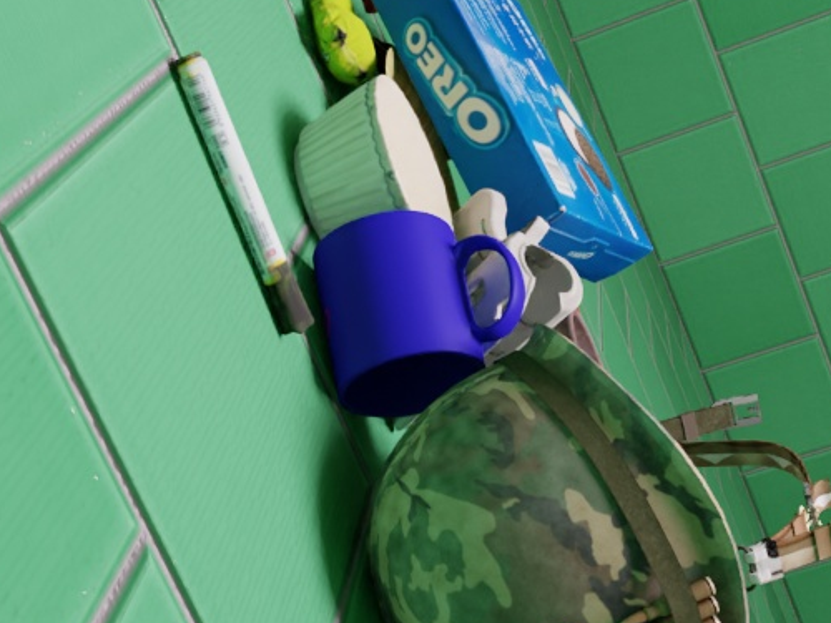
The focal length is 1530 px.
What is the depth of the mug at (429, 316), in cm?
80.8
